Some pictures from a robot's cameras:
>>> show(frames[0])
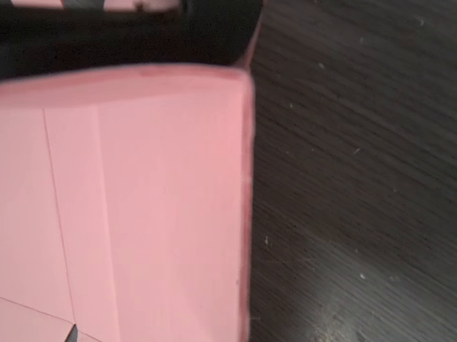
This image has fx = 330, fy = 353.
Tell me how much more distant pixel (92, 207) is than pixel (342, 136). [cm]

3.5

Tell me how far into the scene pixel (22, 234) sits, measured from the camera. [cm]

20.6

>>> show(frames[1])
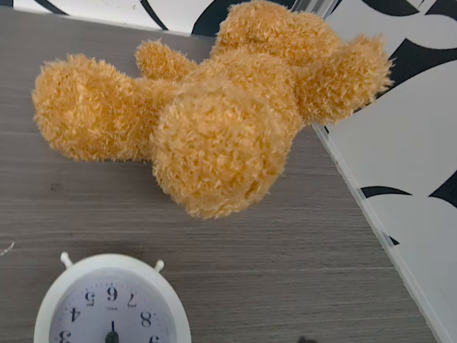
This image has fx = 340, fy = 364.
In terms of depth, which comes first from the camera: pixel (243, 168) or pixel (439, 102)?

pixel (243, 168)

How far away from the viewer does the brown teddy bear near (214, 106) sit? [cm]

16.8

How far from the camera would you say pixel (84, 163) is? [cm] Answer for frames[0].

17.1

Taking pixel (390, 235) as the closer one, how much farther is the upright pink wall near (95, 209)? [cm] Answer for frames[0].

3.9

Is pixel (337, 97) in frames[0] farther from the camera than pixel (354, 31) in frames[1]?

No.

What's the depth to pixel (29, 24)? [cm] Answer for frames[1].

36.3

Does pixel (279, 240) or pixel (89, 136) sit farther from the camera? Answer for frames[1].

pixel (279, 240)

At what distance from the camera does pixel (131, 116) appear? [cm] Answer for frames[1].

23.8

